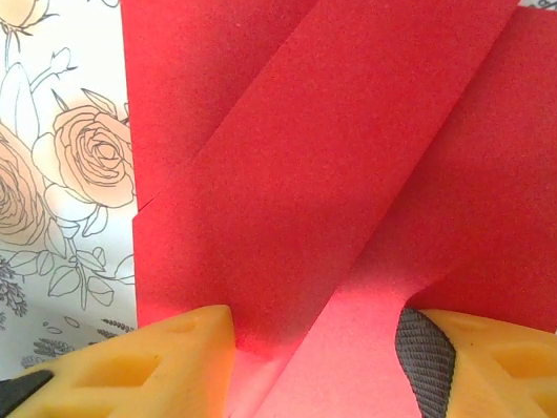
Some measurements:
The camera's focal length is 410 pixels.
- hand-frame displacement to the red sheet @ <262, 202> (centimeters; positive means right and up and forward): (-1, 3, 0)
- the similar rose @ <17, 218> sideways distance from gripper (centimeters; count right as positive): -9
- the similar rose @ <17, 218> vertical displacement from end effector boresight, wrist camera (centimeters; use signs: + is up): 1
